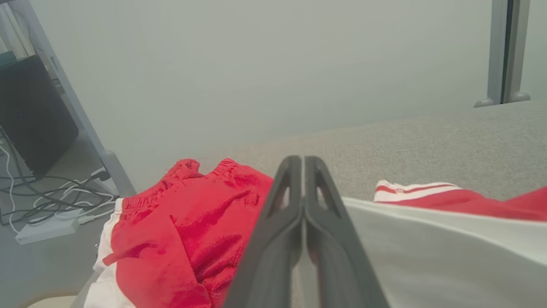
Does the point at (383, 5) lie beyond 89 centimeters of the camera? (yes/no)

no

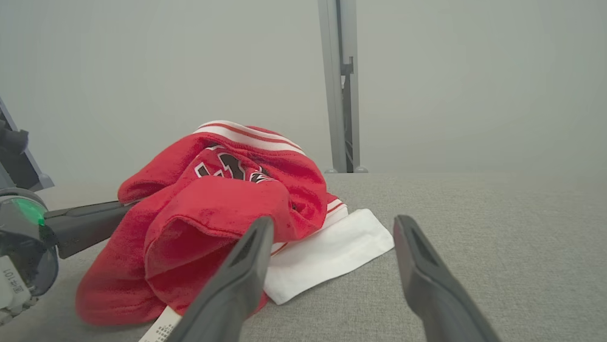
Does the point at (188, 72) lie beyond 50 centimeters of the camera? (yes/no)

yes

